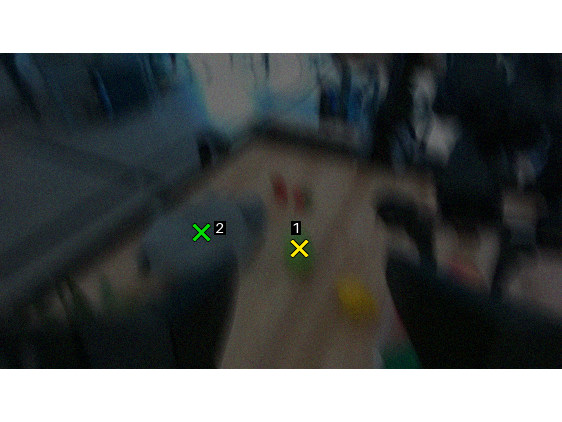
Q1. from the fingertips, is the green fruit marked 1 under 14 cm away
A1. nope

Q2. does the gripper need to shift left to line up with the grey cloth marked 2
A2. yep

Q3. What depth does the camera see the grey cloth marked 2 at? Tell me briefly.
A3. Somewhere near 45.5 cm.

